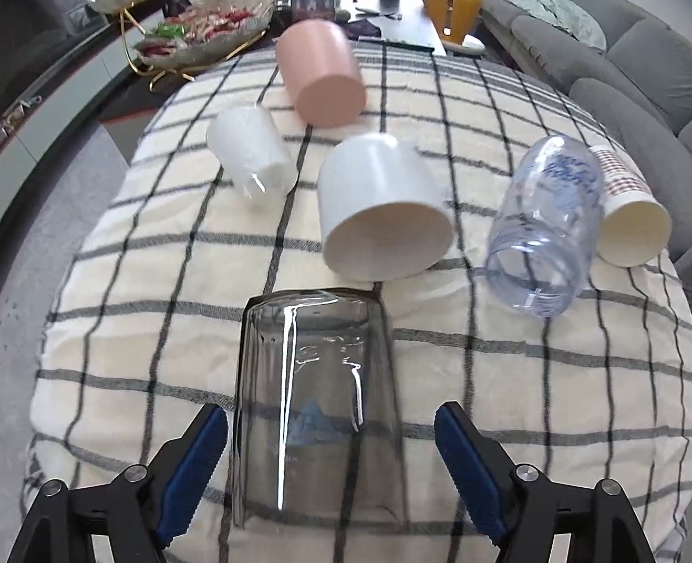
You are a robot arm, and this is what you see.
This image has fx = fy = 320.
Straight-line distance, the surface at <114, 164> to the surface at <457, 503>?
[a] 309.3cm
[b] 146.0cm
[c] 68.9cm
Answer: [b] 146.0cm
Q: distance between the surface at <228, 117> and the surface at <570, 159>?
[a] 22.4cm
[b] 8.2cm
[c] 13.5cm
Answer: [a] 22.4cm
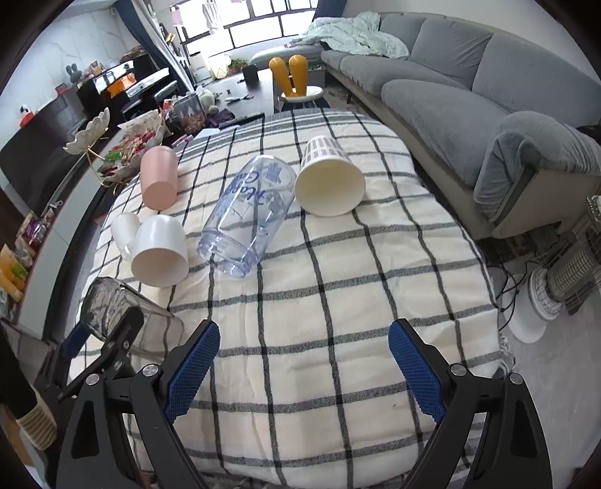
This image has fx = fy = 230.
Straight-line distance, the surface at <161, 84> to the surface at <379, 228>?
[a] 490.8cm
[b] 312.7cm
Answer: [b] 312.7cm
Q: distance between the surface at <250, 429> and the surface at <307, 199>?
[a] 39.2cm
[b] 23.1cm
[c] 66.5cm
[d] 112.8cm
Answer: [b] 23.1cm
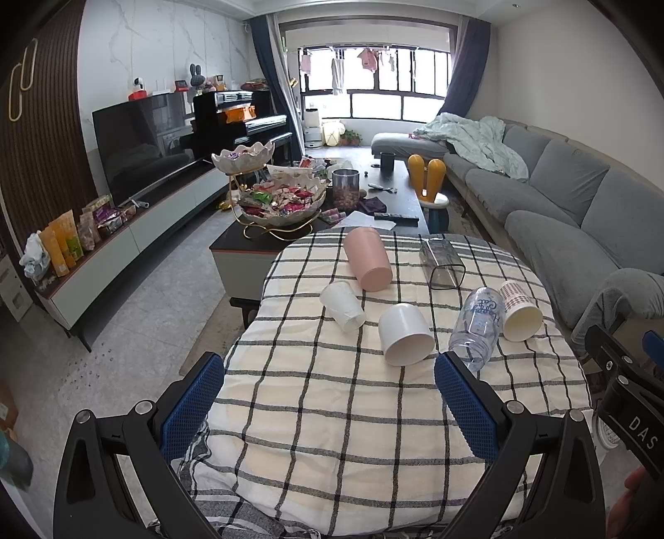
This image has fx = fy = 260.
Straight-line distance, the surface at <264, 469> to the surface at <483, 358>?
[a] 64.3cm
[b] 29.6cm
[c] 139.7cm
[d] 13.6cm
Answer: [b] 29.6cm
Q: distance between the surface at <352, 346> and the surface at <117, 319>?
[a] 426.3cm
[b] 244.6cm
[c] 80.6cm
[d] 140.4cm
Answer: [d] 140.4cm
